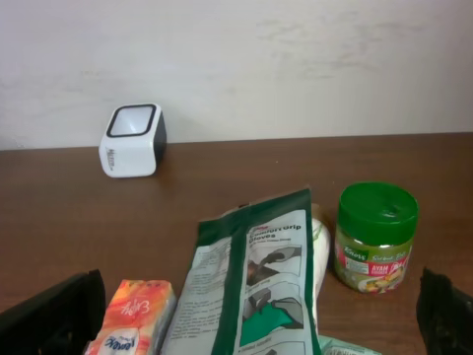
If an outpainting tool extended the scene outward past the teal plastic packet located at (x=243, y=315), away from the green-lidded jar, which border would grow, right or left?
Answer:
Left.
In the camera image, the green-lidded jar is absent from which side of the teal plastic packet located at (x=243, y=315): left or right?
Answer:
Left.
